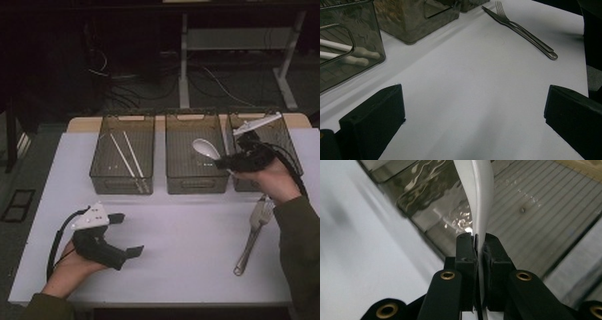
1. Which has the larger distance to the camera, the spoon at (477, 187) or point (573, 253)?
point (573, 253)
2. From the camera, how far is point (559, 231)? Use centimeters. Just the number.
22.7
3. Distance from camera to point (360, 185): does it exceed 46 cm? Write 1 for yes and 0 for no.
0
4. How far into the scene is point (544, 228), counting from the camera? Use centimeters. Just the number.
23.2
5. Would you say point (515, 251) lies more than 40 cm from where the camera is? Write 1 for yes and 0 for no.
0
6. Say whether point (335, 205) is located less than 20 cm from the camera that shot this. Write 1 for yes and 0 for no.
0
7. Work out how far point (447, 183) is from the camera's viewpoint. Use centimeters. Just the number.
27.2
